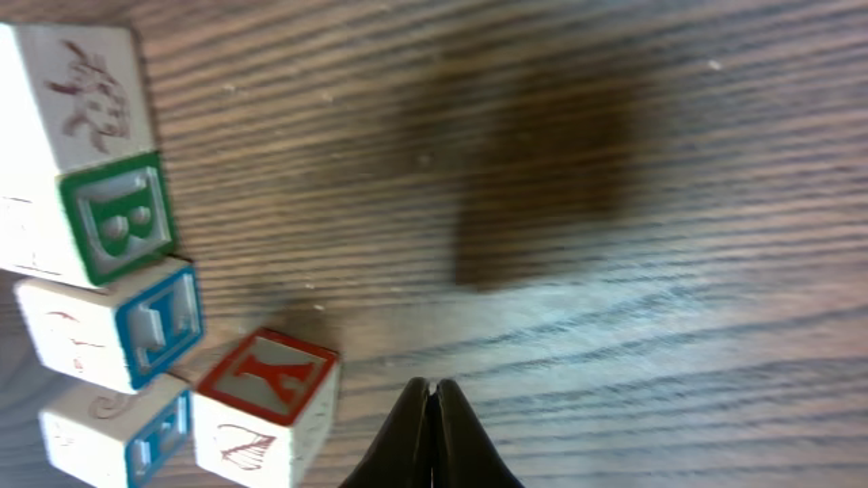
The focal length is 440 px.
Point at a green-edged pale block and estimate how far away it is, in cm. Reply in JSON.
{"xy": [86, 218], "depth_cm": 10.5}
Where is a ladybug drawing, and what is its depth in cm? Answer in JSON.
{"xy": [101, 110], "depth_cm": 10.4}
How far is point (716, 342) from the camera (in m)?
0.103
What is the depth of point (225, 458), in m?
0.120
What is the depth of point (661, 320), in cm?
10.4
